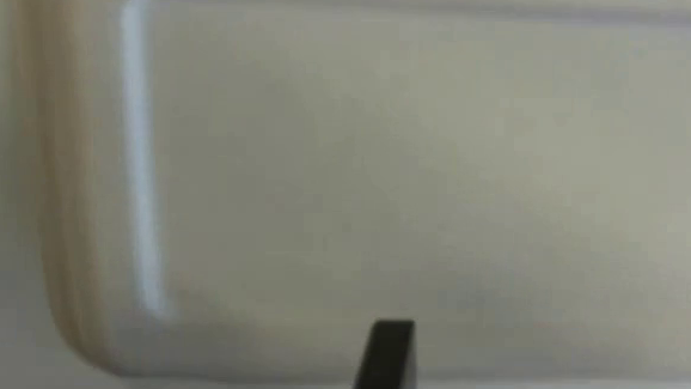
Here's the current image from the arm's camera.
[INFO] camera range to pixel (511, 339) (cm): 22.9
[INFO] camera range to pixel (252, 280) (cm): 22.6
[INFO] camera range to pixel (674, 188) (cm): 21.4
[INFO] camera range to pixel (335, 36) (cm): 20.6
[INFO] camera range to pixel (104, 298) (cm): 22.9
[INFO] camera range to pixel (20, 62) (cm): 28.3
